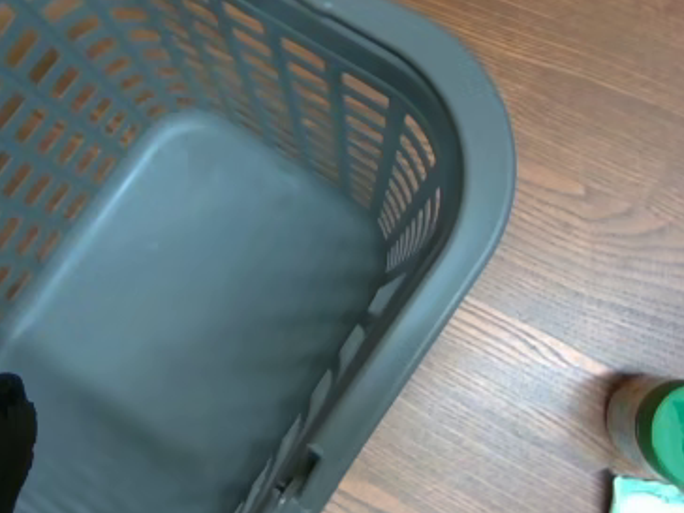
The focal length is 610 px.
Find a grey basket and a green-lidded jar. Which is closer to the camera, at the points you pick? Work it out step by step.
Grey basket: pixel (126, 158), depth: about 50.3 cm
Green-lidded jar: pixel (658, 412), depth: about 37.6 cm
Compare the depths: 37.6 < 50.3
Closer to the camera: green-lidded jar
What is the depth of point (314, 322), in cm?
46.8
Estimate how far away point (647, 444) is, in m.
0.38
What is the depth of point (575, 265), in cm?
48.4
